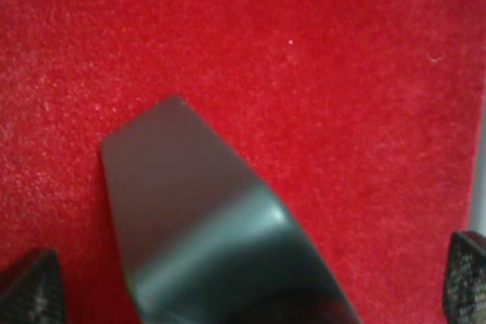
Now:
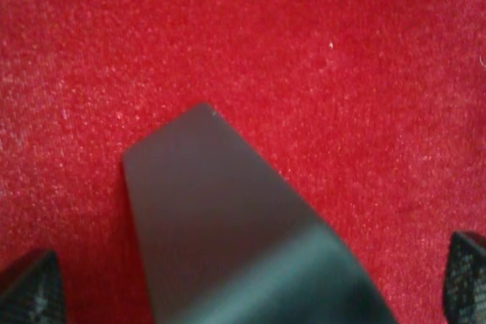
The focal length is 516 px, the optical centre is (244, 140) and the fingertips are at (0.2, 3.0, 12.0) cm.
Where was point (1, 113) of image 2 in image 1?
out of view
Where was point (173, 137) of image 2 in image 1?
[147, 125]
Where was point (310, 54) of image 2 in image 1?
[272, 50]
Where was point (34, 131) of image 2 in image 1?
[19, 122]
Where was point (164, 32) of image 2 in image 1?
[137, 31]
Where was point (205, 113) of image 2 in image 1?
[175, 104]
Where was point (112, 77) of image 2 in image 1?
[90, 72]
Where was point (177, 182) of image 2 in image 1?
[150, 161]
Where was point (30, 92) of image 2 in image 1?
[14, 86]
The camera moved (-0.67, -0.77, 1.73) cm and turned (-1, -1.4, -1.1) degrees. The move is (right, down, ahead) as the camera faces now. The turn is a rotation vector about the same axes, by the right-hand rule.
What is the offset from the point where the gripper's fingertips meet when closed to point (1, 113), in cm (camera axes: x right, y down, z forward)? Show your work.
In image 1: out of view, so can't triangulate
Depth by eye ≈ 15.7 cm
Right of the camera = (x - centre x) × depth / focal length = (1 - 244) × 15.7 / 516 = -7.4 cm
Down from the camera = (y - centre y) × depth / focal length = (113 - 140) × 15.7 / 516 = -0.8 cm
From the fingertips = (right, down, depth) - fingertips = (-7.4, -0.8, 15.7) - (0.2, 3.0, 12.0) = (-7.6, -3.8, 3.7) cm
If I closed now, would that point be between the fingertips? no
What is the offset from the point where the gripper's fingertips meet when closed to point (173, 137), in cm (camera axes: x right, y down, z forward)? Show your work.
In image 1: (147, 125)
Lens distortion: small
Corrected for the turn = (147, 125) rotated by (1, 1.4, 1.1) degrees = (160, 114)
Parallax in y = 114 - 137 = -23 px
Pixels from centre = 114 - 140 = -26 px
Depth = (focal length × move down - pixels from centre × move ahead) / parallax = (516 × (-0.77) - (-26) × 1.73) / (-23) = (-397.32 - (-44.98)) / (-23) = -352.34 / (-23) = 15.3 cm
Right of the camera = (x - centre x) × depth / focal length = (173 - 244) × 15.3 / 516 = -2.1 cm
Down from the camera = (y - centre y) × depth / focal length = (137 - 140) × 15.3 / 516 = -0.1 cm
From the fingertips = (right, down, depth) - fingertips = (-2.1, -0.1, 15.3) - (0.2, 3.0, 12.0) = (-2.3, -3.1, 3.3) cm
If I closed now, would that point be between the fingertips? no
